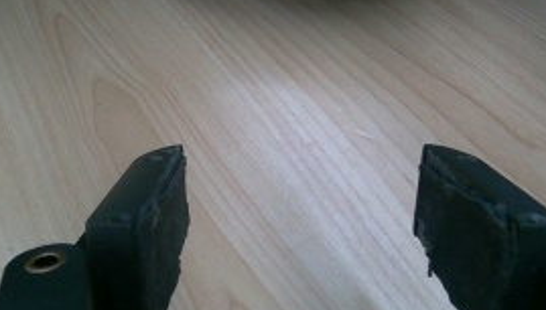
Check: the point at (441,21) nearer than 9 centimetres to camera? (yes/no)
no
